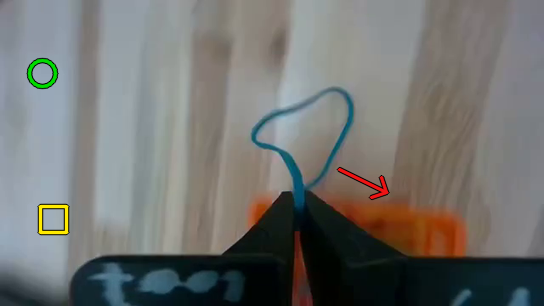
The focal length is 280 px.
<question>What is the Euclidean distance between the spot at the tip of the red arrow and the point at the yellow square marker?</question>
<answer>About 12.9 inches</answer>
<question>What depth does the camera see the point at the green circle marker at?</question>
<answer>About 10.6 inches</answer>
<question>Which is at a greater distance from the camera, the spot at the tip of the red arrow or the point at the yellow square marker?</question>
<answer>The point at the yellow square marker</answer>
